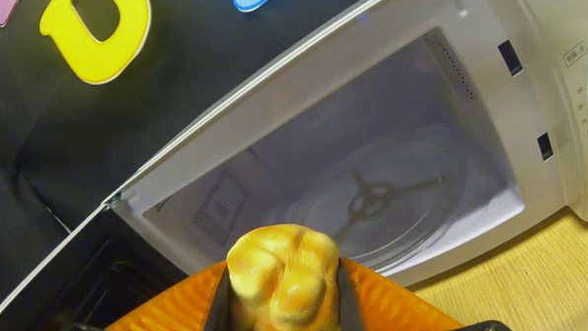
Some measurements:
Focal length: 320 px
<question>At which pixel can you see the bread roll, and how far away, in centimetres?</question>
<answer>x=282, y=301, 11.4 cm</answer>
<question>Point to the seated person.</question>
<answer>not in the image</answer>
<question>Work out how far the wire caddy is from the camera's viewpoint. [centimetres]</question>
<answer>no wire caddy in this image</answer>
